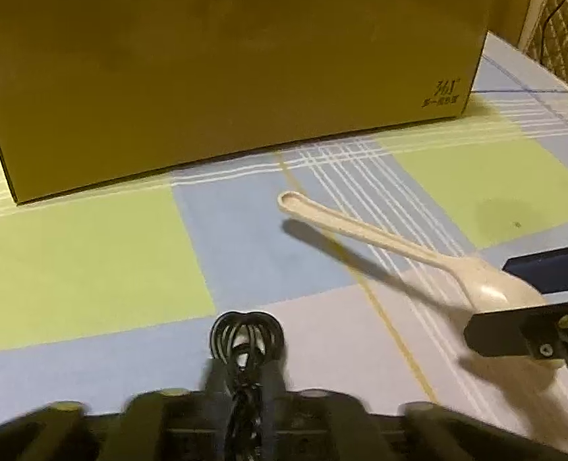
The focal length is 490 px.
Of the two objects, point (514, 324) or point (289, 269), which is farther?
point (289, 269)

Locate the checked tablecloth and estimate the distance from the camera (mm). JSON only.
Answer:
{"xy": [47, 280], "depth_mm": 229}

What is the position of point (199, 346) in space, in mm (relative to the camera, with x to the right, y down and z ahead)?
(-37, 51, 212)

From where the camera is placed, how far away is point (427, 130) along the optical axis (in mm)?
379

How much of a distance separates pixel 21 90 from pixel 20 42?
0.091 feet

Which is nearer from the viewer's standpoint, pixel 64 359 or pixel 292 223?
pixel 64 359

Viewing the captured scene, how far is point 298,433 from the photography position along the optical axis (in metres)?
0.093

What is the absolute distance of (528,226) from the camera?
30.0cm

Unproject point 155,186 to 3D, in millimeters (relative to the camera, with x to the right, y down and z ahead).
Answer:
(-78, -27, 292)

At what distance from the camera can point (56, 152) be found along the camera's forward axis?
25.9cm

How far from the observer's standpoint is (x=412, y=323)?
0.232 m

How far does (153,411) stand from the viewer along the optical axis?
8.7 centimetres

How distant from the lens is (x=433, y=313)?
239 mm

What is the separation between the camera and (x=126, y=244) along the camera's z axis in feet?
0.833

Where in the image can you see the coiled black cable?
(248, 359)

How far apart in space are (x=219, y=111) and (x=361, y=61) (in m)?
0.102

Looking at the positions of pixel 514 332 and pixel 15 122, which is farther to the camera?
pixel 15 122

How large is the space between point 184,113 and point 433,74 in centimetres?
19.4
